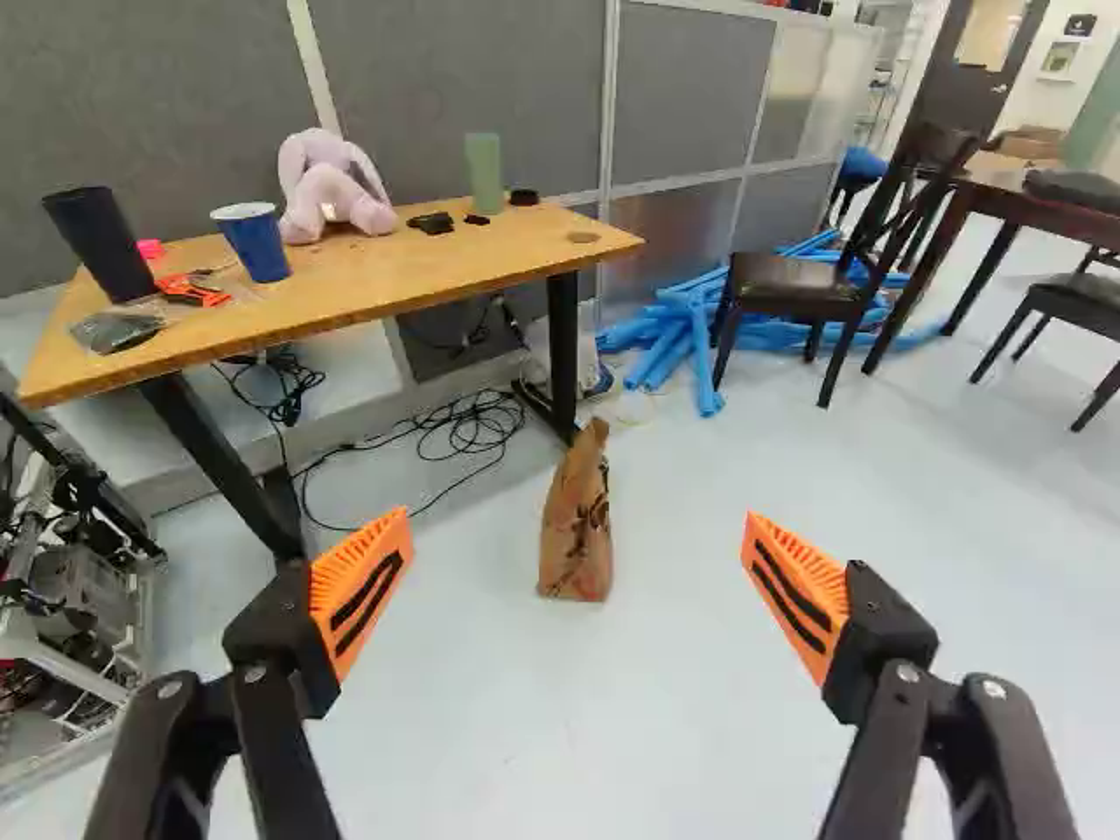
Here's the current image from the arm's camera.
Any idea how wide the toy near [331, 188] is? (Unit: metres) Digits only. 0.221
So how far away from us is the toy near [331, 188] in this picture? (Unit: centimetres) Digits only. 89.3
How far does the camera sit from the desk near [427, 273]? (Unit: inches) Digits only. 30.8
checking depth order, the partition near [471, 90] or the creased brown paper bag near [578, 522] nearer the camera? creased brown paper bag
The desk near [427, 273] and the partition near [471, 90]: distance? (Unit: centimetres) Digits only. 70.9
